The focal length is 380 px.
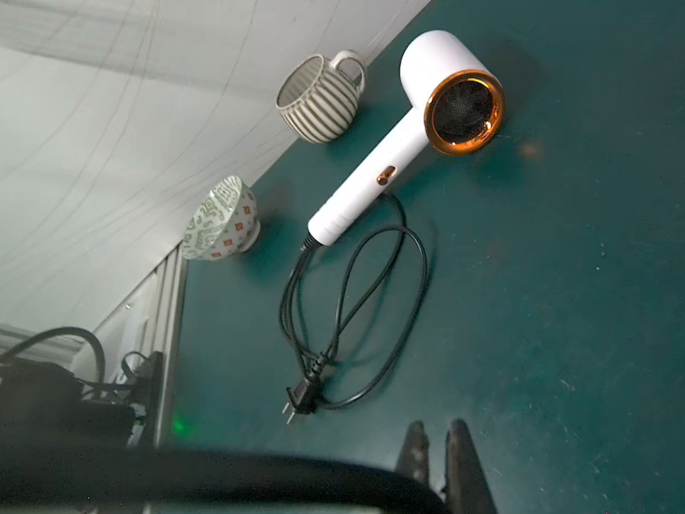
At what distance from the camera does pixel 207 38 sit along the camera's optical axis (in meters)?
0.577

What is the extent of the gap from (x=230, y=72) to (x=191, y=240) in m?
0.240

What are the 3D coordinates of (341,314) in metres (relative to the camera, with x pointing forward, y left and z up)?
(0.364, -0.003, -0.048)

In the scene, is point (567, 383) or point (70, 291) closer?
point (567, 383)

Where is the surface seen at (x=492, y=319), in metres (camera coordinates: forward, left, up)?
(0.266, -0.111, -0.043)

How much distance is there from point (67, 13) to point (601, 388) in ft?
2.250

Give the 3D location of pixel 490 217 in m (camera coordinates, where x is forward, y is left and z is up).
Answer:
(0.304, -0.127, 0.031)

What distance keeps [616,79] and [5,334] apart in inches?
38.75

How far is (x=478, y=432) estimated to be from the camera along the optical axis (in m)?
0.241

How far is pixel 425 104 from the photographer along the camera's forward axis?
0.327m

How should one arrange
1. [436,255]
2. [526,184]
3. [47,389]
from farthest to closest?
[47,389] > [436,255] > [526,184]

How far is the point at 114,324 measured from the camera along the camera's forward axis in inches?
31.59

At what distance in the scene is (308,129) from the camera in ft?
1.765

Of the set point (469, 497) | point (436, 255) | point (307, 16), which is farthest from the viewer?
point (307, 16)

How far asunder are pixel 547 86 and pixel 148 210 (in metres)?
0.655

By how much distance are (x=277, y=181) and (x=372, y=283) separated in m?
0.318

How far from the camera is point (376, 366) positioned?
12.85 inches

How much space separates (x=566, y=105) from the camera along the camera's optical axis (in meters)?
0.297

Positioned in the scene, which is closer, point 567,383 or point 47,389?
point 567,383

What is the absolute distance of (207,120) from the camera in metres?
0.648

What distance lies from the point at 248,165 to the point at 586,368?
2.027 ft

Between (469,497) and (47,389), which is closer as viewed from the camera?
(469,497)

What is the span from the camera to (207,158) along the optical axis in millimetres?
686
